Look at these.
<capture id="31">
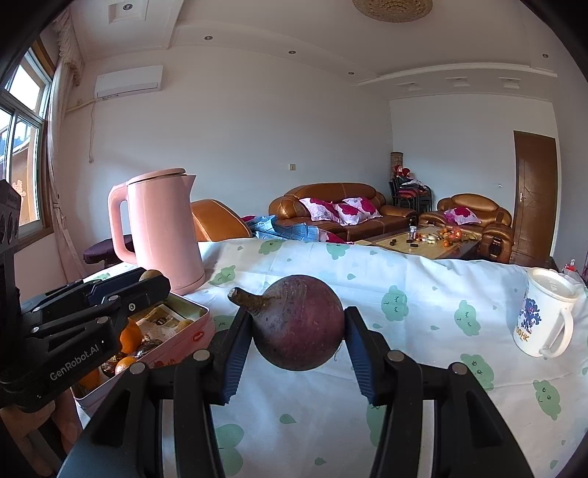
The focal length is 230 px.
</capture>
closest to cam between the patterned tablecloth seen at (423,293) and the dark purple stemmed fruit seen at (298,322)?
The dark purple stemmed fruit.
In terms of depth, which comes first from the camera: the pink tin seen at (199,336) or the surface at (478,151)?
The pink tin seen at (199,336).
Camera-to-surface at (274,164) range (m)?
2.77 meters.
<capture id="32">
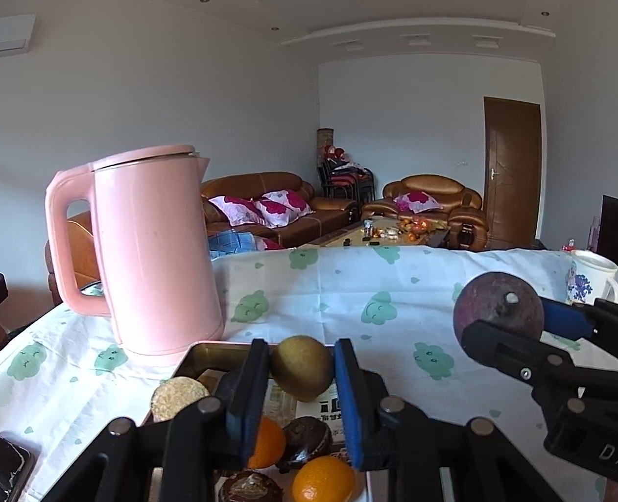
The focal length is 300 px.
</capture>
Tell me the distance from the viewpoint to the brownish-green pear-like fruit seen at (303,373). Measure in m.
0.11 meters.
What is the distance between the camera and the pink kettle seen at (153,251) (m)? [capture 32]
0.27 meters.
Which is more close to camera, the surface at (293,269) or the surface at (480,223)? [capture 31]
The surface at (293,269).
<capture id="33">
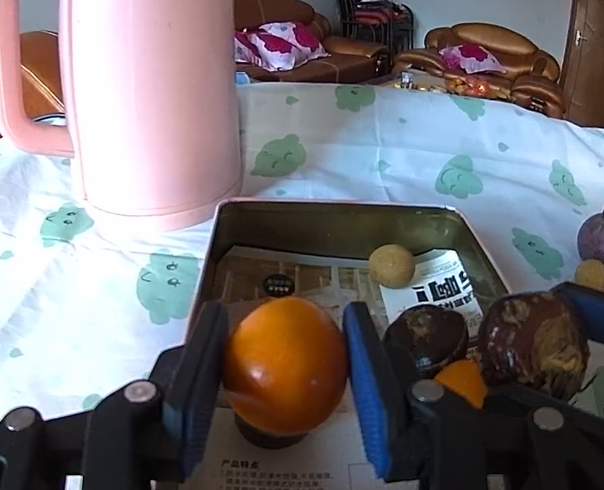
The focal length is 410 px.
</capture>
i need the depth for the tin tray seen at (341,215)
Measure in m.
0.25 meters.
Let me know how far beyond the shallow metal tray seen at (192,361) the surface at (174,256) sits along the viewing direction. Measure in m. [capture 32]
0.04 meters.
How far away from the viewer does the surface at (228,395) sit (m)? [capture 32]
0.08 meters.
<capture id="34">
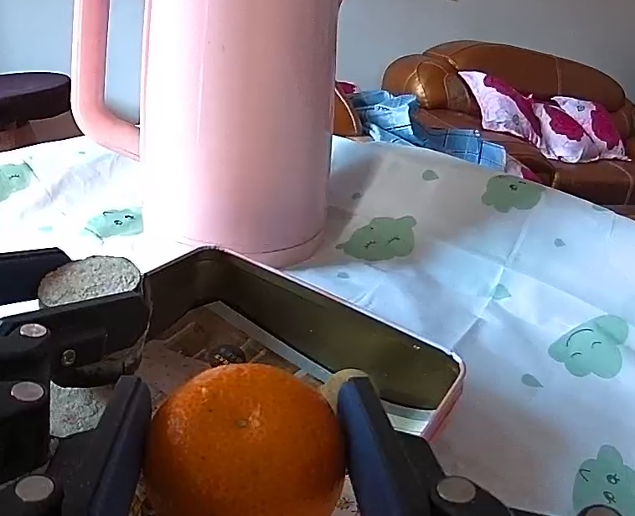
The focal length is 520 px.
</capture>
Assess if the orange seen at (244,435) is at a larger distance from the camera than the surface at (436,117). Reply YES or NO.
NO.
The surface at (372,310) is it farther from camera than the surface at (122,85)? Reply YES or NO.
NO.
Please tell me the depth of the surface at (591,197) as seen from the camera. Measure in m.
2.28 meters.
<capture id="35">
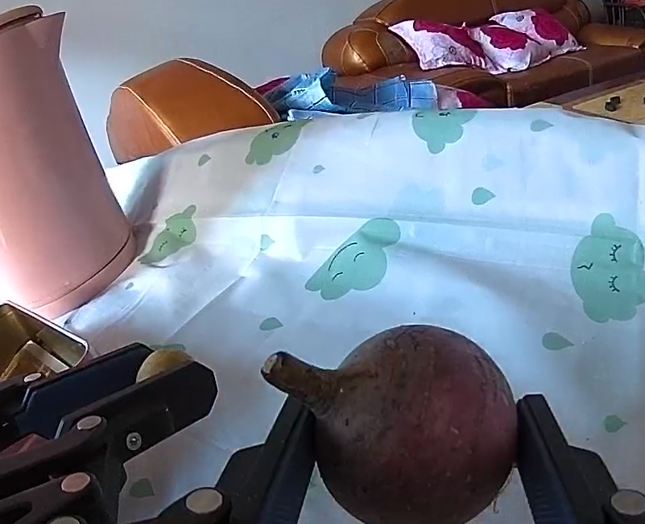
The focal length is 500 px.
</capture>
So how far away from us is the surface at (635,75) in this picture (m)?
2.41 meters.
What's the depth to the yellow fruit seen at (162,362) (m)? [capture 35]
0.16 meters.
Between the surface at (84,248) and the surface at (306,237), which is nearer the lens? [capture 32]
The surface at (84,248).
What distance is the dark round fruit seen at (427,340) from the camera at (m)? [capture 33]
0.18 meters.
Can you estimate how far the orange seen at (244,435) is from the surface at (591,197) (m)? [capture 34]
2.60 meters.
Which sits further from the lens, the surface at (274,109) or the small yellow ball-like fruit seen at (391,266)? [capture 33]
The surface at (274,109).
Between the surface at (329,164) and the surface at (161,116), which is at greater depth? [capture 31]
The surface at (329,164).
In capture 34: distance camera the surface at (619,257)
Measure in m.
0.33 meters.
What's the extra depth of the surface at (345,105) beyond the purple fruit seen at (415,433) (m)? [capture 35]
1.28 meters.
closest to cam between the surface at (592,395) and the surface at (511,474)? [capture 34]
The surface at (511,474).
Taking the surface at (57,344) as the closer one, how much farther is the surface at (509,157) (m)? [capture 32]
3.18 meters.
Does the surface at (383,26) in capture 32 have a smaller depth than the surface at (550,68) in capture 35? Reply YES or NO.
NO.
